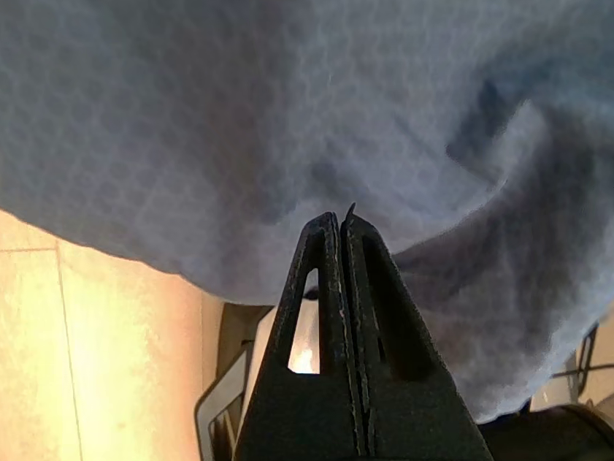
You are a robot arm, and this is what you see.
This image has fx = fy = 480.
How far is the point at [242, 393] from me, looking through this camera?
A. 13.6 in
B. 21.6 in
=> B
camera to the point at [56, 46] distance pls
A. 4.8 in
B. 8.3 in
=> A
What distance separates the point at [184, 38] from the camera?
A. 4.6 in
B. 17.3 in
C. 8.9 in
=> A
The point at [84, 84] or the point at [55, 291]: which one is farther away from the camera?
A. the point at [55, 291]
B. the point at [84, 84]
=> A
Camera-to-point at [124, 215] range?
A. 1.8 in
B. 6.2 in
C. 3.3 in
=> B
